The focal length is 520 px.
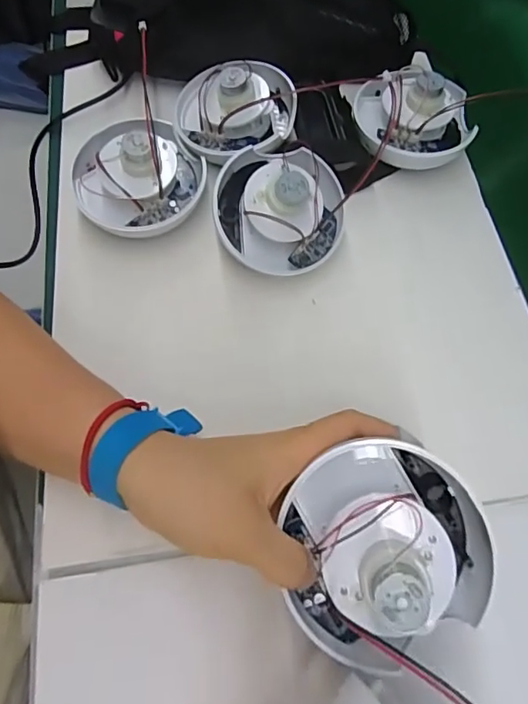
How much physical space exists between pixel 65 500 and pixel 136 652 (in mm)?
96

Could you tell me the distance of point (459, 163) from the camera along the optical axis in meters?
0.434

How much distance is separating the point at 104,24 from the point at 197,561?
443 mm

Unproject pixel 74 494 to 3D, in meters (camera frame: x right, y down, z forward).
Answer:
(-0.125, 0.084, 0.373)

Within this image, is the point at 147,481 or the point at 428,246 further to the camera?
the point at 428,246

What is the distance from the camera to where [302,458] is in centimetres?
30.4

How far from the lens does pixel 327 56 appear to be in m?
0.465

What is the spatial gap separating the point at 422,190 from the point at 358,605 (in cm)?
31.4

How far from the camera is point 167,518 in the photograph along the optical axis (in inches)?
11.40

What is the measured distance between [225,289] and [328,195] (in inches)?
4.58

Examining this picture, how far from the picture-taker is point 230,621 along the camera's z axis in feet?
1.196

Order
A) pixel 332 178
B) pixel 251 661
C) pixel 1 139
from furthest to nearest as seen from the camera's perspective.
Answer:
pixel 1 139, pixel 332 178, pixel 251 661

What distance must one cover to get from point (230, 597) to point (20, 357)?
0.195m

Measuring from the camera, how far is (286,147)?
0.414m

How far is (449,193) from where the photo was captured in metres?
0.436

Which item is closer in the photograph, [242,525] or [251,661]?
[242,525]

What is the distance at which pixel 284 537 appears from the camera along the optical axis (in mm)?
291

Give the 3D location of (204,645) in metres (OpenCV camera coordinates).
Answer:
(-0.036, 0.162, 0.363)

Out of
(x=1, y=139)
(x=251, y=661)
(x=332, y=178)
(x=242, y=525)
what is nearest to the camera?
(x=242, y=525)

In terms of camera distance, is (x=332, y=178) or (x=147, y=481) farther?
(x=332, y=178)

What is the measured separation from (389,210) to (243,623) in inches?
12.36

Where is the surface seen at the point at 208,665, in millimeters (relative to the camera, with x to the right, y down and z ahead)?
(-33, 171, 360)

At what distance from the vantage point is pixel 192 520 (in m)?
0.285
